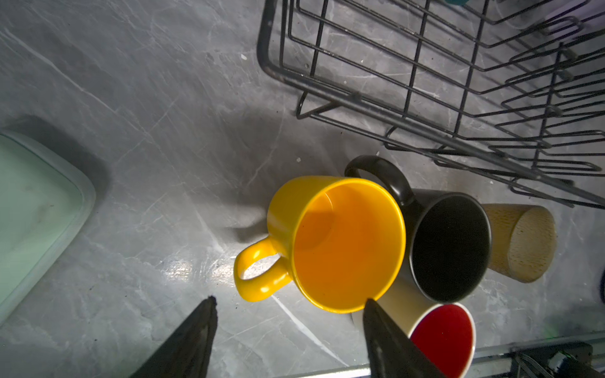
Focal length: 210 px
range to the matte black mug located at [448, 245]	19.3 centimetres
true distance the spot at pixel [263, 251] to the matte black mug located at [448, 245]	16.8 centimetres
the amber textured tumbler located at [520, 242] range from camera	24.0 centimetres
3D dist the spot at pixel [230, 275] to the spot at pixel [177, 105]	15.7 centimetres
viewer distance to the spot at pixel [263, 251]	17.6 centimetres
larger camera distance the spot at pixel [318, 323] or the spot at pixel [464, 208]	the spot at pixel [318, 323]
